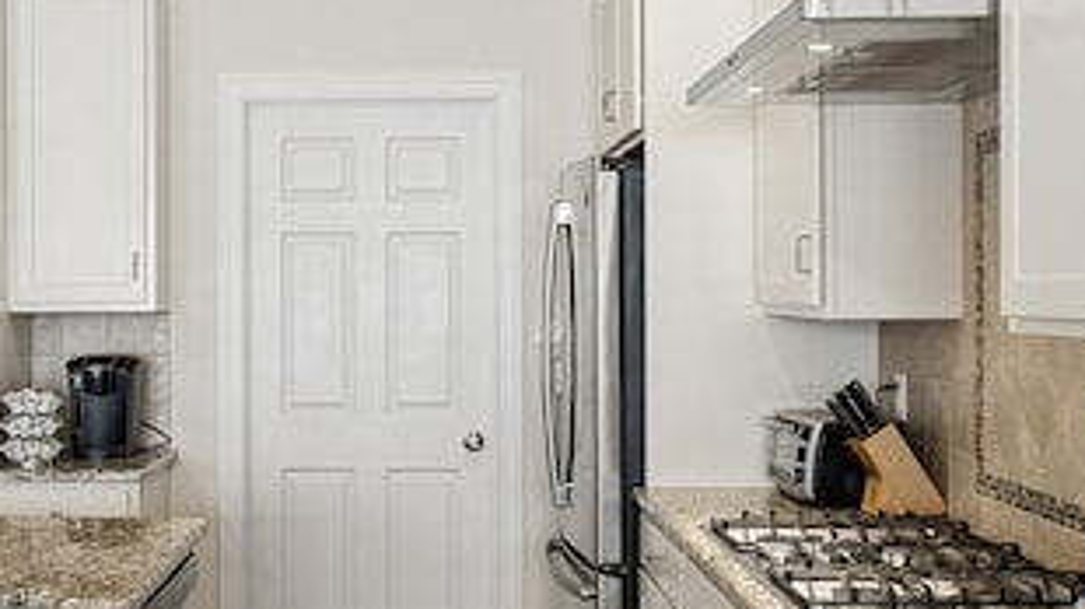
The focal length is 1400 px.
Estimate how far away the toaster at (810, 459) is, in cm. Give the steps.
Edges: (817, 409), (817, 508)
Physical size ≈ 23.1 cm
Apparent size = 508 − 409 = 99 px
Depth = focal length × physical size / apparent size = 1400 × 23.1 / 99 = 326.7 cm
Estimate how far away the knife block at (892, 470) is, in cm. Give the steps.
Edges: (859, 506), (946, 506)
Physical size ≈ 19.9 cm
Apparent size = 946 − 859 = 87 px
Depth = focal length × physical size / apparent size = 1400 × 19.9 / 87 = 320.2 cm
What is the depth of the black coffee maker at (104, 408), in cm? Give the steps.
Edges: (104, 354), (104, 460)
Physical size ≈ 33.2 cm
Apparent size = 460 − 354 = 106 px
Depth = focal length × physical size / apparent size = 1400 × 33.2 / 106 = 438.5 cm
